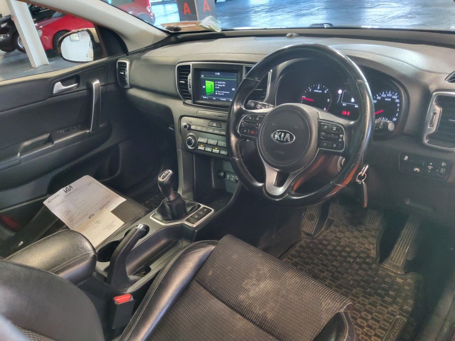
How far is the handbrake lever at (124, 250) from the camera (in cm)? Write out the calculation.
Edges: (133, 226), (122, 289)
Actual size ≈ 16.9 cm
Size in the image = √((133 - 122)² + (289 - 226)²) = 64 px
Focal length ≈ 340 px
Distance = focal length × actual size / size in the image = 340 × 16.9 / 64 = 89.8 cm
